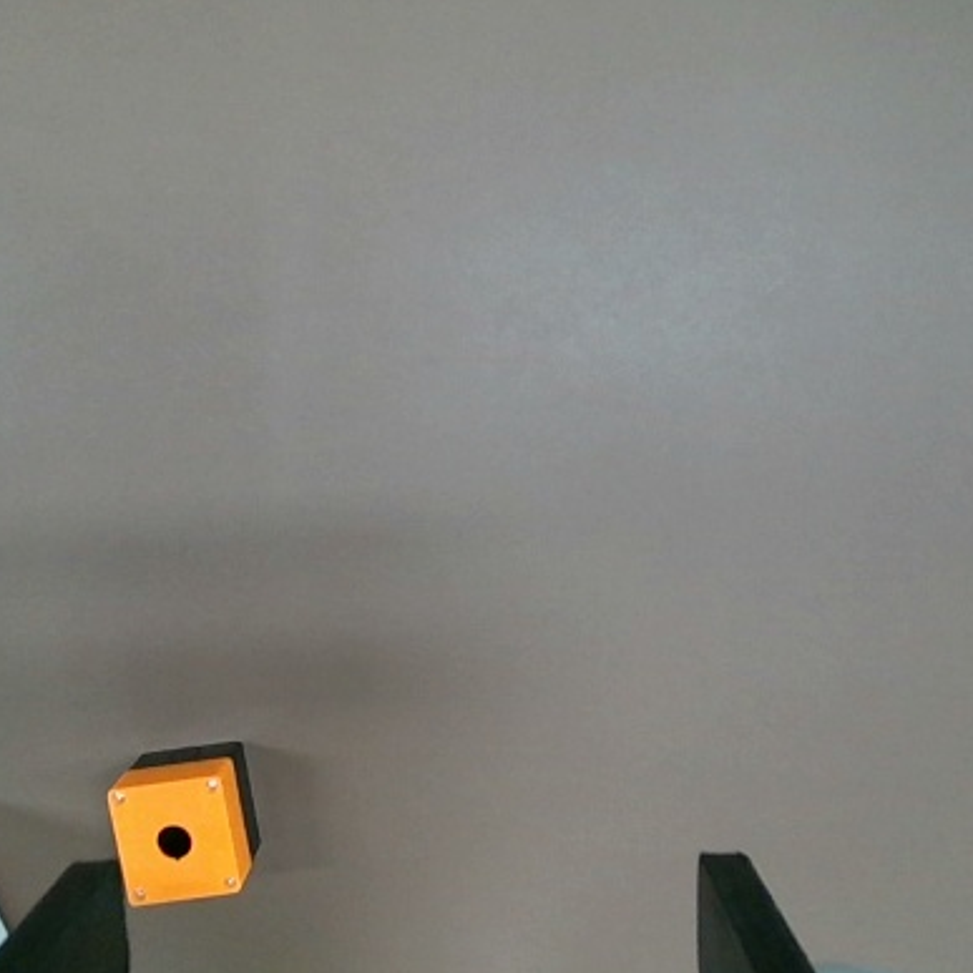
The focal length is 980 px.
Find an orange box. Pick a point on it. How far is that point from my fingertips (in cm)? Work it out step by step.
Where the fingertips would meet: pixel (411, 873), depth ≈ 16.4 cm
Orange box: pixel (182, 810), depth ≈ 60.5 cm
Ahead = object depth - fingertip depth = 60.5 - 16.4 = 44.1 cm
Right of the fingertips ≈ -17.2 cm
Down from the fingertips ≈ 12.2 cm
Distance = √(ahead² + right² + down²) = √(44.1² + (-17.2)² + 12.2²) = 48.9 cm
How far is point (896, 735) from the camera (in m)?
0.665
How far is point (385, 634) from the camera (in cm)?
65.4
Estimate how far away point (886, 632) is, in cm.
65.5
